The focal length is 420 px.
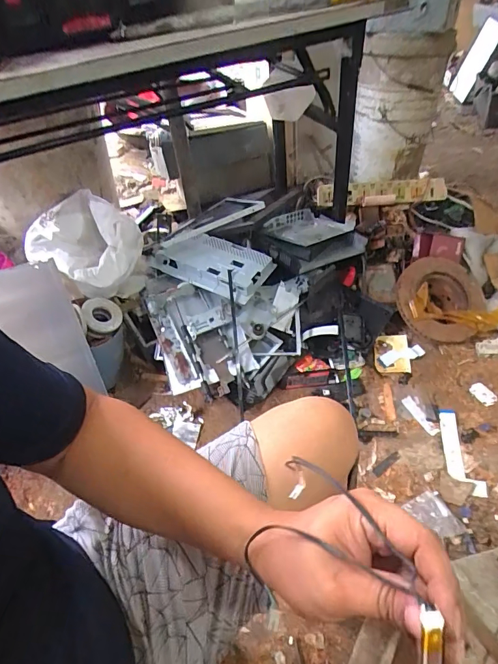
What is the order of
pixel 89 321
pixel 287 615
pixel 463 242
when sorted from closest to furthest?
pixel 287 615
pixel 89 321
pixel 463 242

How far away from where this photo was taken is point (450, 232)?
47.45 inches

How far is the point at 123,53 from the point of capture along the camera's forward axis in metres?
0.763

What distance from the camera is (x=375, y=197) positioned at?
1.313 meters

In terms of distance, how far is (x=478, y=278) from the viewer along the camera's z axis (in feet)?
4.001

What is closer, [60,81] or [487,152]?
[60,81]

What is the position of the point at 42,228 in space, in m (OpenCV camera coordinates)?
(-0.583, -0.291, 1.177)

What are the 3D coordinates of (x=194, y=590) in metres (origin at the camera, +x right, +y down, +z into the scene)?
(-0.052, 0.246, 0.398)

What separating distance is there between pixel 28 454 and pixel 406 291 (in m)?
1.036

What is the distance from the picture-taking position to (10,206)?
1.210 meters

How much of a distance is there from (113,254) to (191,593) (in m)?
0.909

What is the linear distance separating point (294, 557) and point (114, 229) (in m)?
1.106

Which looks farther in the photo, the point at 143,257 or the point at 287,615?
the point at 143,257

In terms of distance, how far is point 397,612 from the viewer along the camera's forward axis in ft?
0.693

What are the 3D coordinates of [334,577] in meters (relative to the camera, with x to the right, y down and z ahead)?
(0.046, 0.132, 0.225)

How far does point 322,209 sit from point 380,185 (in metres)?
0.195

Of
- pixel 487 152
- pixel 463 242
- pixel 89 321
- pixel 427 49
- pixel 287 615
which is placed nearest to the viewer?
pixel 287 615

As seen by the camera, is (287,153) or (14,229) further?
(287,153)

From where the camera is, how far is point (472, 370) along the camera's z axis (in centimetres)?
107.9

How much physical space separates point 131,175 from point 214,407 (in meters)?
1.636

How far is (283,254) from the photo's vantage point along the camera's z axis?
1126mm

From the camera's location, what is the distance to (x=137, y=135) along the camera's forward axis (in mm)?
2186

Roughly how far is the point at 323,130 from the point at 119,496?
4.652 ft
